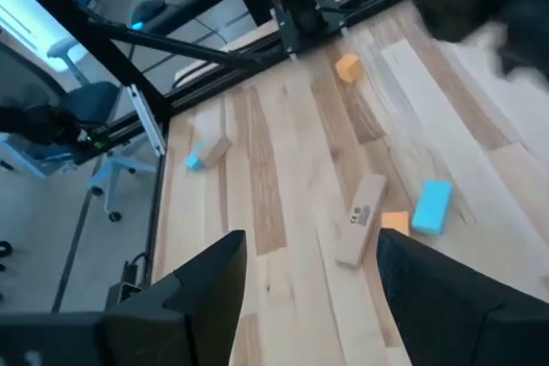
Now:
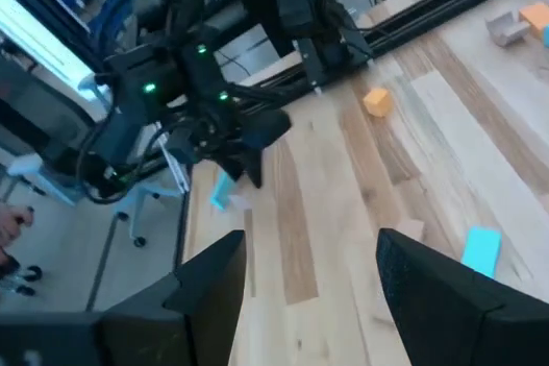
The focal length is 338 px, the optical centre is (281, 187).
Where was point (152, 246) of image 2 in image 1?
[127, 220]
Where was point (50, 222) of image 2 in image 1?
[19, 197]
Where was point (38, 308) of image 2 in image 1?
[10, 283]
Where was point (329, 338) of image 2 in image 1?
[295, 282]
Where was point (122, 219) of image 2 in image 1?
[96, 194]
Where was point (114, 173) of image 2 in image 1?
[87, 138]
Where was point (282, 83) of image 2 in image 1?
[259, 50]
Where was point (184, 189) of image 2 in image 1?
[160, 152]
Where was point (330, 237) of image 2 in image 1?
[300, 193]
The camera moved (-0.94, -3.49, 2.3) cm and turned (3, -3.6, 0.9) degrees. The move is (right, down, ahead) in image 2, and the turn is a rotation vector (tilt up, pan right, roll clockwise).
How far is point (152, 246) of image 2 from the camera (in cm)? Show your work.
In image 1: (127, 220)
Lens distortion: small
With the camera's turn undone = (127, 220) rotated by (-3, 3.6, -0.9) degrees = (152, 239)
Parallax in y = 239 − 246 = -7 px, too small to triangulate
Depth ≈ 208.6 cm
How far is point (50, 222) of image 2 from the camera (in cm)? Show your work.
In image 1: (19, 197)
Lens distortion: small
With the camera's turn undone = (19, 197) rotated by (-3, 3.6, -0.9) degrees = (51, 218)
Parallax in y = 218 − 222 = -4 px, too small to triangulate
Depth ≈ 305.5 cm
